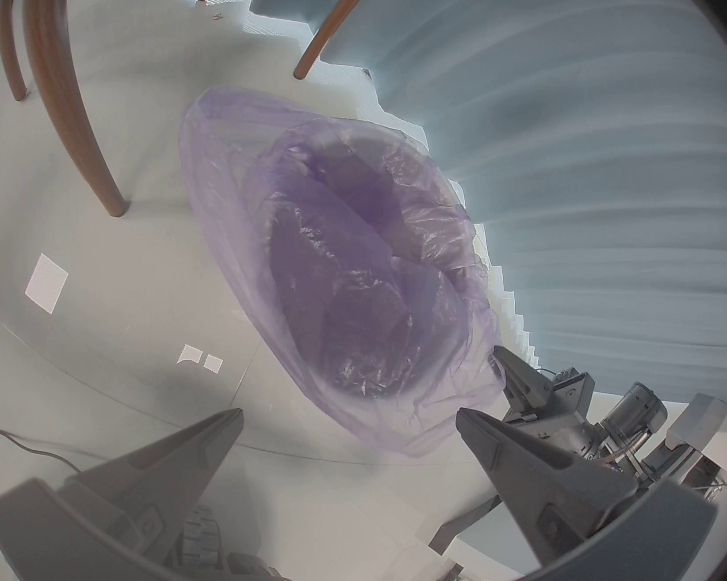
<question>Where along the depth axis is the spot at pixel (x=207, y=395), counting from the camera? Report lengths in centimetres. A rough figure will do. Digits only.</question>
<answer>28</answer>
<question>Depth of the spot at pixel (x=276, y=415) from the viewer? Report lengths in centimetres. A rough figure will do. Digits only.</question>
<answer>34</answer>
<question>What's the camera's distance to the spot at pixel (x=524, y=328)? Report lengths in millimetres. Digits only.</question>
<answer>1098</answer>
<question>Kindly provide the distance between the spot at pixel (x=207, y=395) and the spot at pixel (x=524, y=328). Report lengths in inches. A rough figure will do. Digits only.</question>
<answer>54</answer>
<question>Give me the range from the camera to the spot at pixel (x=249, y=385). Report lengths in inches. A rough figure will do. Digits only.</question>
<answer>13</answer>
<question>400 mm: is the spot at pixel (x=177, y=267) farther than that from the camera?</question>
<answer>no</answer>
